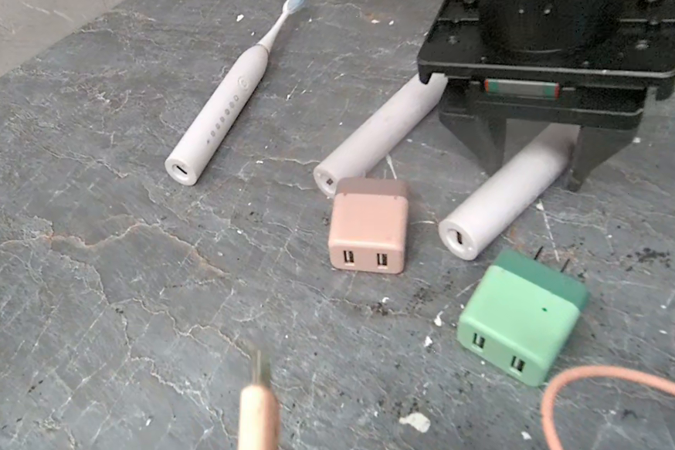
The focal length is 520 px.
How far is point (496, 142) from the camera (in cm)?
27.7
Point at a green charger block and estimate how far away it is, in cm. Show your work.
Pixel: (523, 309)
Edge pixels: (493, 364), (547, 267)
Span in the image = √((547 - 493)² + (364 - 267)²) = 111 px
Physical span ≈ 4.8 cm
Depth = focal length · physical span / span in the image = 520 · 4.8 / 111 = 22.5 cm
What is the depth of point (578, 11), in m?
0.200
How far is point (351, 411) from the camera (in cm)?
24.3
